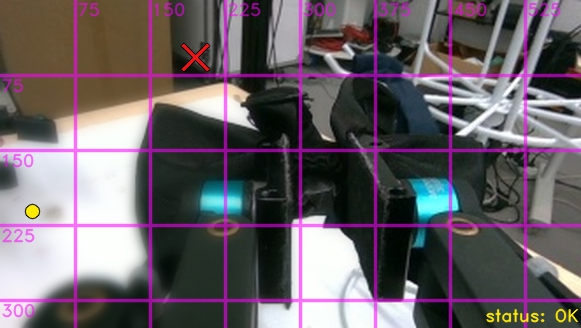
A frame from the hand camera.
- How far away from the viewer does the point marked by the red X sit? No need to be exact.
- 8 feet.
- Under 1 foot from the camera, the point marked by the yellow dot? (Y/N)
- N.
